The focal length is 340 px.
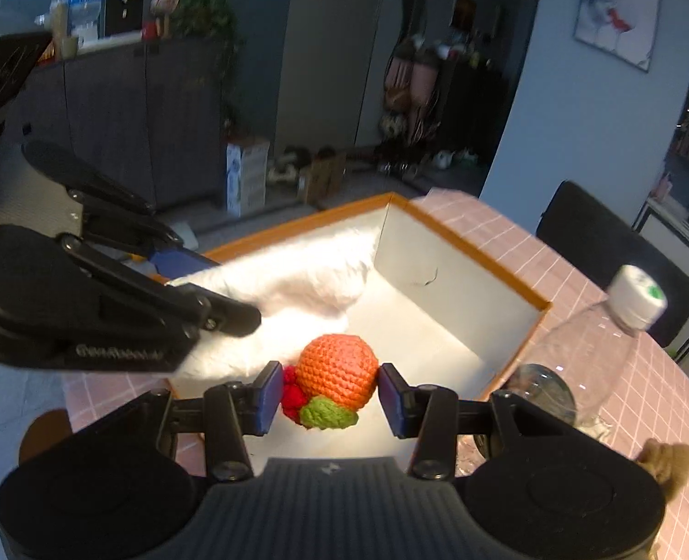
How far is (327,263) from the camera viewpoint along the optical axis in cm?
18.1

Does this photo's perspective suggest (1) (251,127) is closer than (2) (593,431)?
No

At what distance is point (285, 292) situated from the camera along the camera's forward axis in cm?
17.9

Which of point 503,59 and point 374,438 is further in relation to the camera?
point 503,59

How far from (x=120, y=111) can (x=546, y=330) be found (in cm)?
166.6

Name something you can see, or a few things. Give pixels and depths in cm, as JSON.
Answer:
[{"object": "crocheted orange ball", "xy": [340, 370], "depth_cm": 13.9}]

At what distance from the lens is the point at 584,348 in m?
0.149

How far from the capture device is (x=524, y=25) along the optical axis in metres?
2.680

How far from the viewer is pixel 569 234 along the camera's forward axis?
0.600 m

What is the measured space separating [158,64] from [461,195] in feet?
4.488

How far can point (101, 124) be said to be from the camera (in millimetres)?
1110

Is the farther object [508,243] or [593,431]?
[508,243]

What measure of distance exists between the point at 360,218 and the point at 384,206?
36 millimetres

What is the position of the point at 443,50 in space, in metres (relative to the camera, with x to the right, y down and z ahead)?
(0.868, -1.979, 2.391)

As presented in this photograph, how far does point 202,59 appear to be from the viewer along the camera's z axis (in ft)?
4.061

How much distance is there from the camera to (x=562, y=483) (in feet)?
0.150

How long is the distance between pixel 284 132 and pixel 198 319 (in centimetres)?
231.7

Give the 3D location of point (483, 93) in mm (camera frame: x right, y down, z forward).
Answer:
(1370, -1835, 2815)
